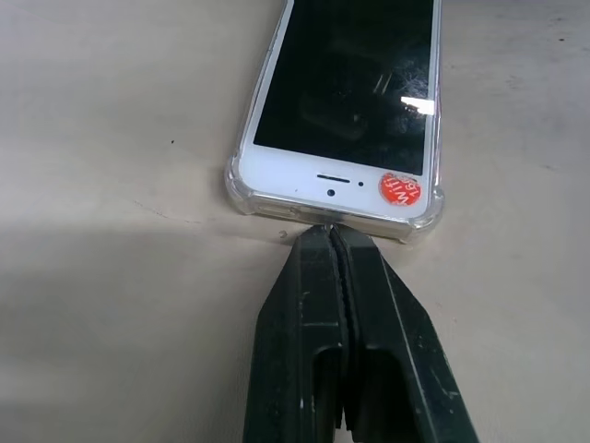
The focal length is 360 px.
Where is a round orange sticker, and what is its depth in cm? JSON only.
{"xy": [400, 189], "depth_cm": 10.4}
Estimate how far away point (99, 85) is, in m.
0.127
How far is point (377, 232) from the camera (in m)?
0.104
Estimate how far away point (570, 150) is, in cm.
12.2
